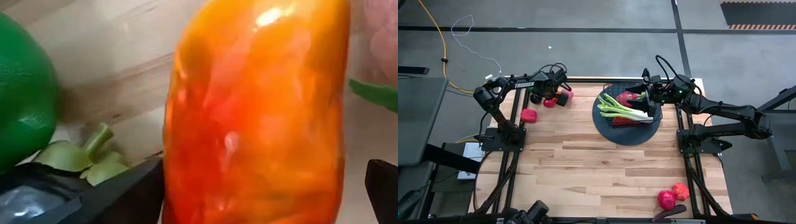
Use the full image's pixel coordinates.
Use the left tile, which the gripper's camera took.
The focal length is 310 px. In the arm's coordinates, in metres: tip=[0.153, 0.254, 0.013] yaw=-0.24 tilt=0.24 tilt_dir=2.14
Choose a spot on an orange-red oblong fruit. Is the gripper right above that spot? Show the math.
Orange-red oblong fruit: pixel (257, 127)
Where the gripper would land: (273, 173)
Gap right in the image ~ -0.002 m
Gap up in the image ~ 0.023 m
Image right, in the arm's axes = (cos(yaw), sin(yaw)) = (cos(-0.24), sin(-0.24)) = (0.971, -0.238)
Image up, in the arm's axes = (-sin(yaw), cos(yaw)) = (0.238, 0.971)
Move = gap right * image right + gap up * image up = -0.002 * (0.971, -0.238) + 0.023 * (0.238, 0.971) = (0.004, 0.023) m
Target = tip + move = (0.153, 0.254) + (0.004, 0.023) = (0.157, 0.277) m
Length of the move = sqrt(0.004**2 + 0.023**2) = 0.023 m
Lined up (within 0.02 m)? 0.023 >= 0.02, so no
